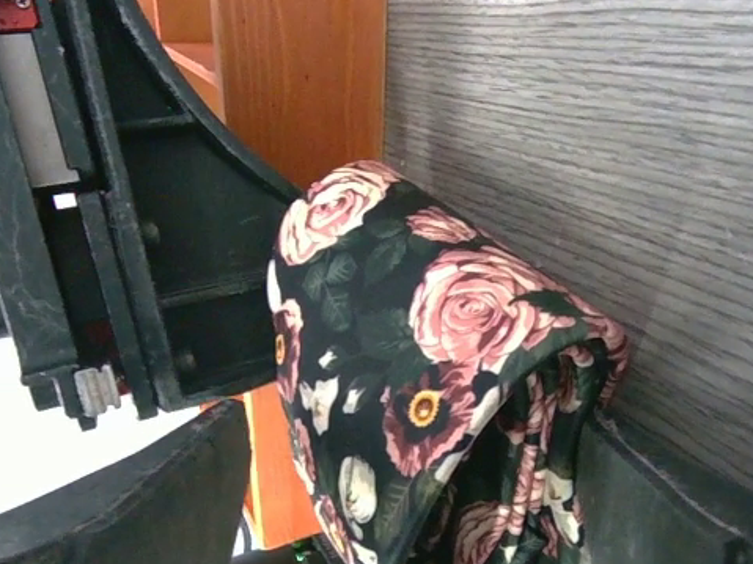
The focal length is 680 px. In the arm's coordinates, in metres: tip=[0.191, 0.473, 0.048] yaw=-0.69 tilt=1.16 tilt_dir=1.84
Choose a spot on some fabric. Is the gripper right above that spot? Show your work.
Fabric: pixel (448, 360)
Where the gripper would land: (538, 395)
Error right in the picture ≈ 0.030 m (measured parallel to the ground, though from here the point appears left of the landing spot)
Error up in the picture ≈ 0.025 m
Picture right, in the arm's axes = (cos(yaw), sin(yaw)) = (cos(-0.69), sin(-0.69)) = (0.771, -0.637)
Picture up, in the arm's axes = (-sin(yaw), cos(yaw)) = (0.637, 0.771)
Move = error right * picture right + error up * picture up = 0.030 * (0.771, -0.637) + 0.025 * (0.637, 0.771) = (0.039, 0.000) m
Target = tip + move = (0.191, 0.473) + (0.039, 0.000) = (0.230, 0.473) m
Distance to move = sqrt(0.039^2 + 0.000^2) = 0.039 m
Lined up (within 0.02 m)? 0.039 >= 0.02, so no
